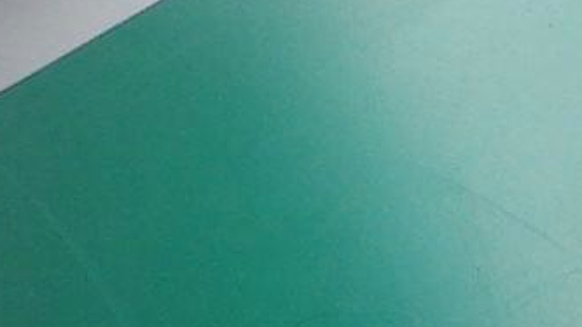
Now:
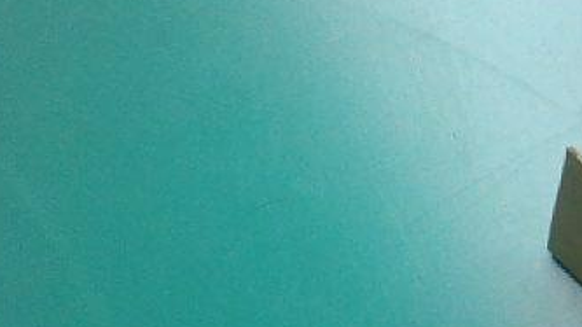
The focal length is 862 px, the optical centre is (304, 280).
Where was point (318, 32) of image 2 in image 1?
[368, 178]
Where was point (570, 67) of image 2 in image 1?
[577, 220]
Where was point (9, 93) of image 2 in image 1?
[102, 212]
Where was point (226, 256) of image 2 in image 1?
out of view
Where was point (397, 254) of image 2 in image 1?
out of view
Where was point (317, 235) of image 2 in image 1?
out of view
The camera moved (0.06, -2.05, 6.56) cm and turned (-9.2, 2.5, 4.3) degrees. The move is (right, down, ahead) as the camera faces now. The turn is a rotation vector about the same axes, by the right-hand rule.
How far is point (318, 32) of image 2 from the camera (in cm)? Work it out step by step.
Match in image 1: (368, 178)
Lens distortion: small
With the camera's turn undone = (368, 178) rotated by (9.2, -2.5, -4.3) degrees = (318, 31)
Shift in y = 31 - 32 = -1 px, too small to triangulate
Estimated depth ≈ 43.0 cm
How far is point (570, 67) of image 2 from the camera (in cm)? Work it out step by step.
Match in image 1: (577, 220)
Lens distortion: small
With the camera's turn undone = (577, 220) rotated by (9.2, -2.5, -4.3) degrees = (532, 60)
Shift in x = 532 - 570 = -38 px
Pixels from centre = 532 - 304 = 228 px
Depth = (focal length × move right - pixels from centre × move ahead) / shift = (862 × 0.06 - 228 × 6.56) / (-38) = (51.72 - 1495.68) / (-38) = -1443.96 / (-38) = 38.0 cm
